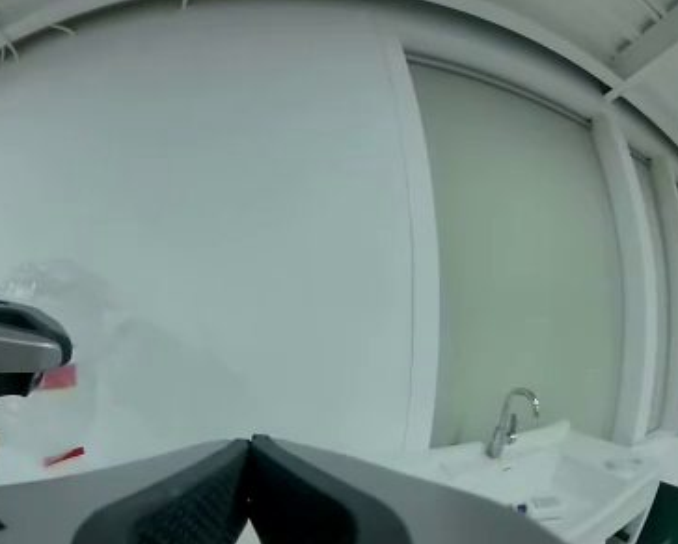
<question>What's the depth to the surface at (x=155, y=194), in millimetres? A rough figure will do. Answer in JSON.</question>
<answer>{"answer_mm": 793}</answer>
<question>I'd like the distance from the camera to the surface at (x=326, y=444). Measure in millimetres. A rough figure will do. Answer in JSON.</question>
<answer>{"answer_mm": 793}</answer>
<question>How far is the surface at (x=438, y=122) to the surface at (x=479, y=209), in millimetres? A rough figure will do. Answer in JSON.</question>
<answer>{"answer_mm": 458}</answer>
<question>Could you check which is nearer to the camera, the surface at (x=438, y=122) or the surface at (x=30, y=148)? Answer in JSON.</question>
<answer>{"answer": "surface at (x=30, y=148)"}</answer>
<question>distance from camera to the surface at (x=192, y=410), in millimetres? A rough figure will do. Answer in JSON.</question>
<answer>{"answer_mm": 707}</answer>
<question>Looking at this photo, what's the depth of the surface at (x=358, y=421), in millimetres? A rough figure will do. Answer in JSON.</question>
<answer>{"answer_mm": 831}</answer>
